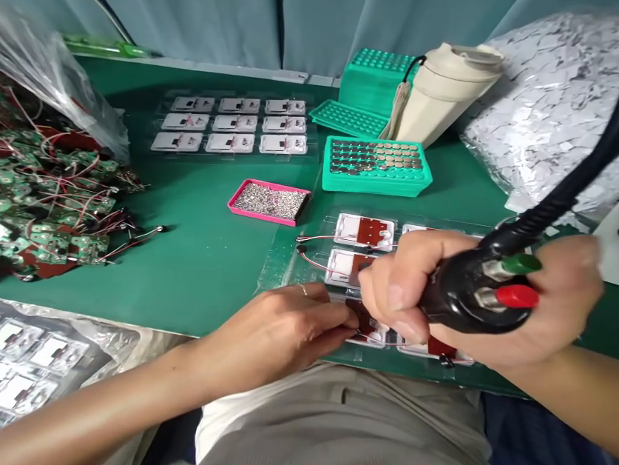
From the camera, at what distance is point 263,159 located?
0.34 m

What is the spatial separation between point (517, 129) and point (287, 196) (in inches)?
12.60

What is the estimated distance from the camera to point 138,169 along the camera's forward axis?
0.32 metres

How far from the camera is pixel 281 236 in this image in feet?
0.94

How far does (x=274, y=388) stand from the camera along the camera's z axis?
314mm

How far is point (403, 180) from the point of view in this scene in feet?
0.97

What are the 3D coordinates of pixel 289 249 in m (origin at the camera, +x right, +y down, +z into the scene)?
(-0.024, 0.026, 0.276)

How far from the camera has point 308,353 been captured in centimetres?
17.1

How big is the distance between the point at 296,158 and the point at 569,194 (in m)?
0.32

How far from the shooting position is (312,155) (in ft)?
1.16

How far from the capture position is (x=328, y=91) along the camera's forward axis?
464 millimetres

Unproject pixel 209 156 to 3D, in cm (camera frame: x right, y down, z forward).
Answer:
(-14.9, -14.9, 33.4)

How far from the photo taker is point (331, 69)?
49.9 cm

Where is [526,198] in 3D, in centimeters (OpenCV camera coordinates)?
(29.4, -6.1, 33.3)

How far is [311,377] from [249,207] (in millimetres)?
314

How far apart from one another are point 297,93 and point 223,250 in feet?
1.41
